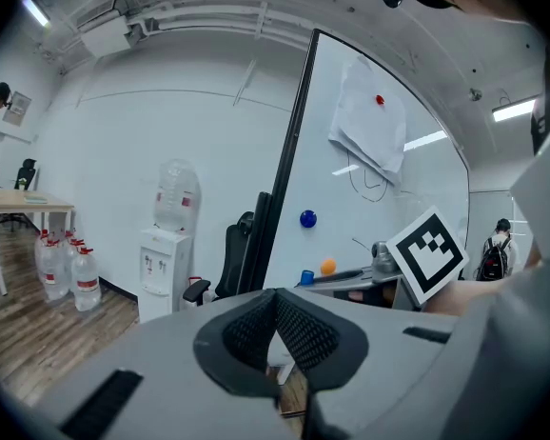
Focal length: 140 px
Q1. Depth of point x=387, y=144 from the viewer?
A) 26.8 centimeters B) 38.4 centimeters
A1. A) 26.8 centimeters

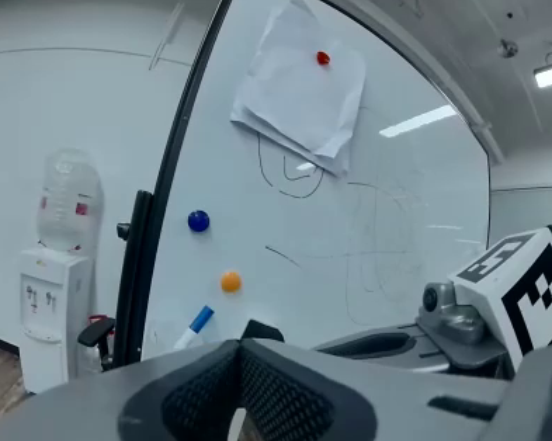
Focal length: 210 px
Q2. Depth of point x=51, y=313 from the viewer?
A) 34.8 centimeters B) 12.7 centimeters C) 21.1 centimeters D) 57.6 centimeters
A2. D) 57.6 centimeters

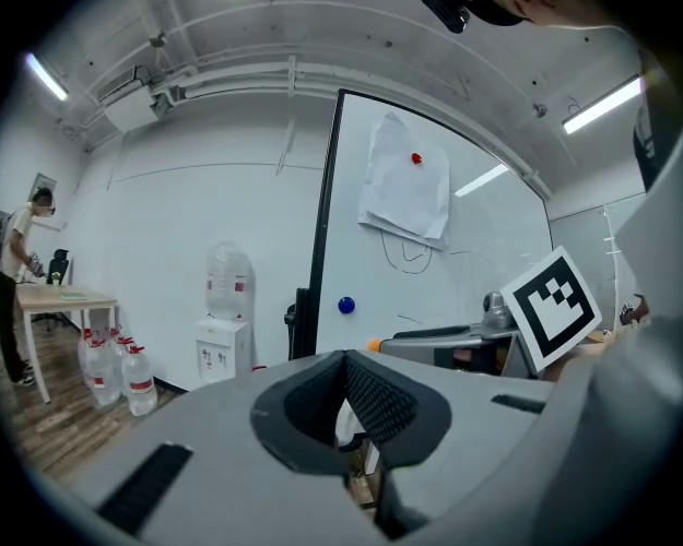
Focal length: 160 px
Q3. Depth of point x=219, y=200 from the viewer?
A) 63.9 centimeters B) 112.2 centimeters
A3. B) 112.2 centimeters

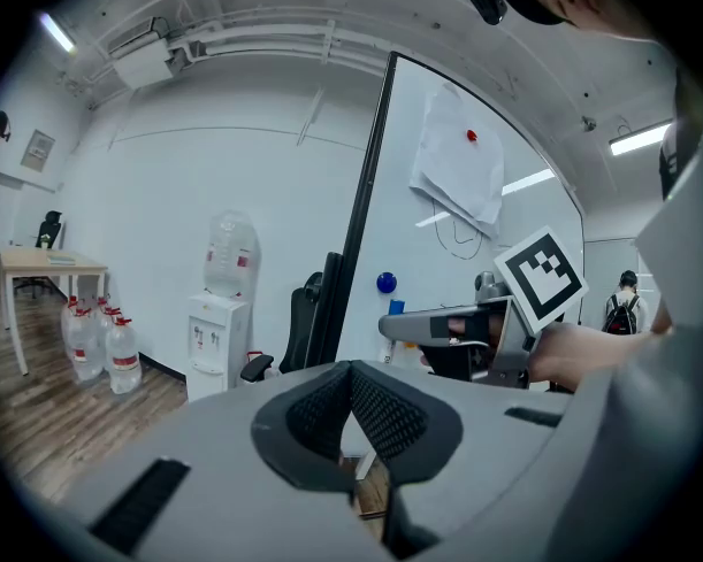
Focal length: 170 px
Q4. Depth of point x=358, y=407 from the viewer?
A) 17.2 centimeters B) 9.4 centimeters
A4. B) 9.4 centimeters

